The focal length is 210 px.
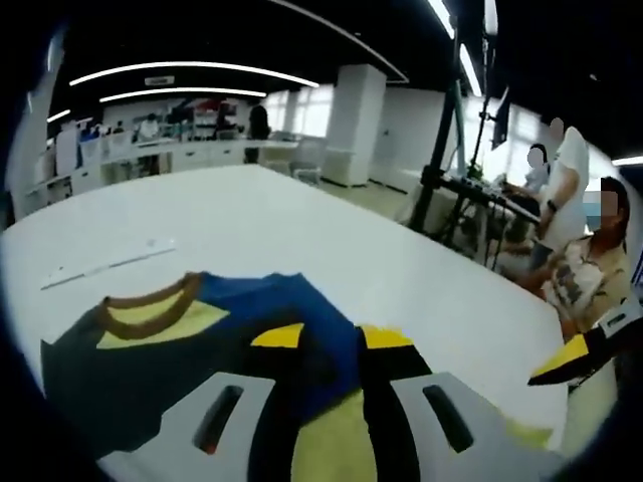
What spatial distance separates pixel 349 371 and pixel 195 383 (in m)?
0.120

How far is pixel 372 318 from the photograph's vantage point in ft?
0.701

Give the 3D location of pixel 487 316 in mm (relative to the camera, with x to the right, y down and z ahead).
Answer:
(223, 115, 225)

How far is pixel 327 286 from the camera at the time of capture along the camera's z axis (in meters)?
0.252

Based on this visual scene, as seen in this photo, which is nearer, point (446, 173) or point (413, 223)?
point (446, 173)

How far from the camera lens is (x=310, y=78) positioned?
4.396 meters

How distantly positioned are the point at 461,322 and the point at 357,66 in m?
4.683

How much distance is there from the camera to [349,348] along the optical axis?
6.36 inches

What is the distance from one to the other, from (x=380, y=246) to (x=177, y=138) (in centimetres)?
579.8

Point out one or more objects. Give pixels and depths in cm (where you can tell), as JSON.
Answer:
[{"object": "brown collar", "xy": [151, 306]}, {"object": "white table", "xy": [301, 221], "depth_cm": 41.2}]

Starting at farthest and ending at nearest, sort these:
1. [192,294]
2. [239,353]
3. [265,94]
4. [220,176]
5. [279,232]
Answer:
[265,94], [220,176], [279,232], [192,294], [239,353]

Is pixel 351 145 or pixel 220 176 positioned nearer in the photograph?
pixel 220 176

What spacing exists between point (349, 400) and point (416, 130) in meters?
4.868

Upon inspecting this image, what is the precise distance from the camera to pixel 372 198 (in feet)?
12.231

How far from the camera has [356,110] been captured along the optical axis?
141.77 inches

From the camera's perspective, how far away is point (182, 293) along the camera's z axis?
0.588ft

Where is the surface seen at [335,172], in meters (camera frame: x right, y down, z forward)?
(0.091, -1.245, 4.094)

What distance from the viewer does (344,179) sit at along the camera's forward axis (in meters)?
4.042
